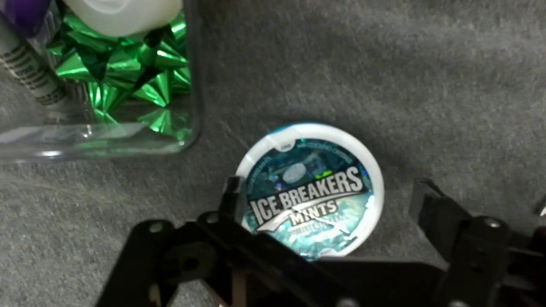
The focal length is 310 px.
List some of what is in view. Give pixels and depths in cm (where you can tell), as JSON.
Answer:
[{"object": "round mint tin", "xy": [309, 183], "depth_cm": 15.6}, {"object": "clear bin", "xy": [128, 143]}, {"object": "green bow", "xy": [123, 64], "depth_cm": 13.1}]

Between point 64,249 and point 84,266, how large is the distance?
0.051 feet

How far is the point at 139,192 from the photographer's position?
0.582 feet

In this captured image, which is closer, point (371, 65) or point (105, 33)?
point (105, 33)

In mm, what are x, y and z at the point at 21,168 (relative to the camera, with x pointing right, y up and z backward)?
(-137, -7, -171)

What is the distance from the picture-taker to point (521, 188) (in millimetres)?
185

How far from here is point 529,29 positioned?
160 mm

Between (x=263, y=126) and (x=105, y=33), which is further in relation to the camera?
(x=263, y=126)

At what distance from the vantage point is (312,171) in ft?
0.506

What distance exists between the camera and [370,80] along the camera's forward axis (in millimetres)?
164

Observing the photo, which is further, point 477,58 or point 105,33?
point 477,58

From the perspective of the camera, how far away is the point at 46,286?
7.61 inches

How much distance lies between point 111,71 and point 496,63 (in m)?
0.188

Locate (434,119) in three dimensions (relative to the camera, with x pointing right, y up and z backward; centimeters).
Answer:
(8.8, 2.0, -17.1)

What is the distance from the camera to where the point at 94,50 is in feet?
0.439

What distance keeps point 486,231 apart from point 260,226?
0.317ft

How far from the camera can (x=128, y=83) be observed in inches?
5.37
